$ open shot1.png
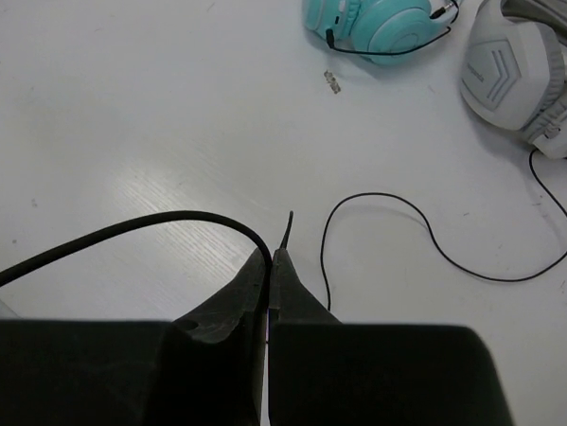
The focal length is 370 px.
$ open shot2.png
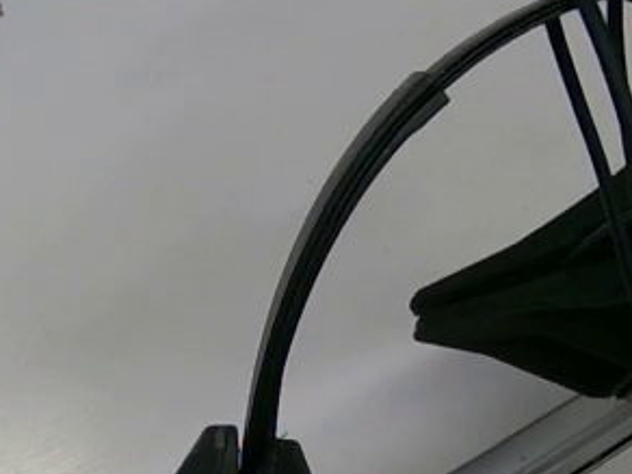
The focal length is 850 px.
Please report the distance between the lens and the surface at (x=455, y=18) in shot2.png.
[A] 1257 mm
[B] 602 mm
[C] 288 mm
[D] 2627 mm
[B] 602 mm
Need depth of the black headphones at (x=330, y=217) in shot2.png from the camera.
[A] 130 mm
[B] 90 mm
[A] 130 mm
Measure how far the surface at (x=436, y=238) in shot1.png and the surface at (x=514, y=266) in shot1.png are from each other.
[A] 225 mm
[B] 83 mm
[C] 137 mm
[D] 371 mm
[B] 83 mm
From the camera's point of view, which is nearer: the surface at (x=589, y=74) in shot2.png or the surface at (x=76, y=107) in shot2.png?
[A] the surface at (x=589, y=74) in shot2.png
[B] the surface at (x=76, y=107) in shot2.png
[B] the surface at (x=76, y=107) in shot2.png
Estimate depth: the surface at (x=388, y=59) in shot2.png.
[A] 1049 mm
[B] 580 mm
[B] 580 mm
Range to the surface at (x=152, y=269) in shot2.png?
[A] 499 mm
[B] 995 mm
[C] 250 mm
[A] 499 mm
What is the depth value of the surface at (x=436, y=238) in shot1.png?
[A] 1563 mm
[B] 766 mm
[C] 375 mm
[C] 375 mm
